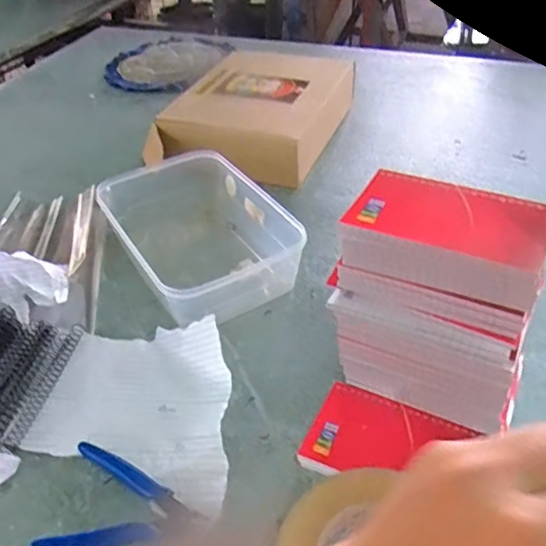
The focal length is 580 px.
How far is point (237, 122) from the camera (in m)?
0.826
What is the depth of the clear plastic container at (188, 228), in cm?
64.3
